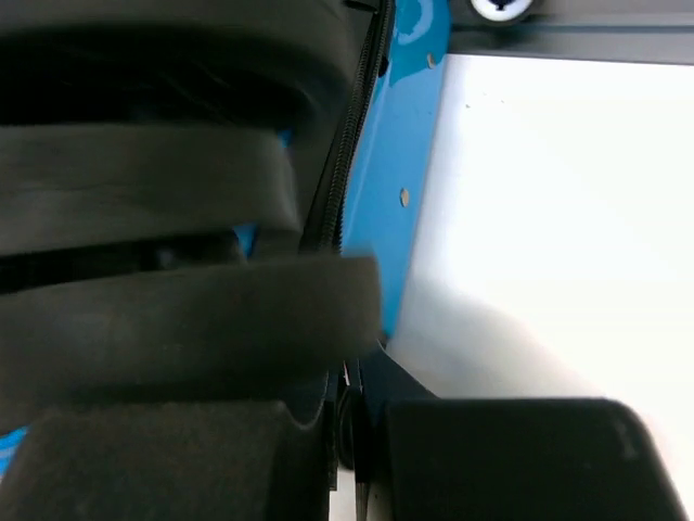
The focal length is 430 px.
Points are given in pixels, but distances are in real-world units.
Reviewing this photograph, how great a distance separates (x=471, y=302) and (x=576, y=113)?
13.1 cm

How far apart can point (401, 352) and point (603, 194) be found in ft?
0.44

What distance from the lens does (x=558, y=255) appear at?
0.21 meters

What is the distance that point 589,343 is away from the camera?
18.9cm

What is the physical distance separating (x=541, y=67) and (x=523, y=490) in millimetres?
307

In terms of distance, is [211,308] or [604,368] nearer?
[211,308]

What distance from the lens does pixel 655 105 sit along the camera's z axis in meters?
0.23

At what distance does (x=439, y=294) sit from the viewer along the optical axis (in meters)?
0.23

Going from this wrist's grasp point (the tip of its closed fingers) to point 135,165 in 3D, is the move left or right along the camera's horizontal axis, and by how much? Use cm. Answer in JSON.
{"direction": "left", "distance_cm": 3.0}

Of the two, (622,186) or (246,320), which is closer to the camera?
(246,320)

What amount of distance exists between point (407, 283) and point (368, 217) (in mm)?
57

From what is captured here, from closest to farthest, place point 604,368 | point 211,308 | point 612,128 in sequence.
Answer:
point 211,308 → point 604,368 → point 612,128

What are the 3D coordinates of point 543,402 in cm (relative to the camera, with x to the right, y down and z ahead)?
(1.6, 1.1, 3.5)

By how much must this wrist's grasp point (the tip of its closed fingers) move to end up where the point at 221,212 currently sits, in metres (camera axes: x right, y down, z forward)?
(-0.019, -0.030, -0.079)

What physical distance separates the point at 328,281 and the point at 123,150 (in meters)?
0.04

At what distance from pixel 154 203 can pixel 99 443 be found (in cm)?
4.1

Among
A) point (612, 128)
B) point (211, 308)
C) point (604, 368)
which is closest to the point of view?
point (211, 308)

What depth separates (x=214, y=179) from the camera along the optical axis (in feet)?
0.23

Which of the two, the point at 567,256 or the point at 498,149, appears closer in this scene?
the point at 567,256

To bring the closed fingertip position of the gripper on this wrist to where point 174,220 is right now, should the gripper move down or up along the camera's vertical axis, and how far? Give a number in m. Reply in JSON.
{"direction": "up", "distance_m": 0.028}

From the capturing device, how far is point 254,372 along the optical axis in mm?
62

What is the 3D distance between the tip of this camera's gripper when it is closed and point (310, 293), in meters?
0.08

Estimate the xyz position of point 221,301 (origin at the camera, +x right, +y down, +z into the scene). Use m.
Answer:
(-0.019, 0.005, 0.061)

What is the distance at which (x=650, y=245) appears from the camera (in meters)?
0.20

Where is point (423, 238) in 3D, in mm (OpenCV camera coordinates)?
(41, -17, 257)

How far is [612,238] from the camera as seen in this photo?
0.21 meters

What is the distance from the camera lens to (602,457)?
32 millimetres
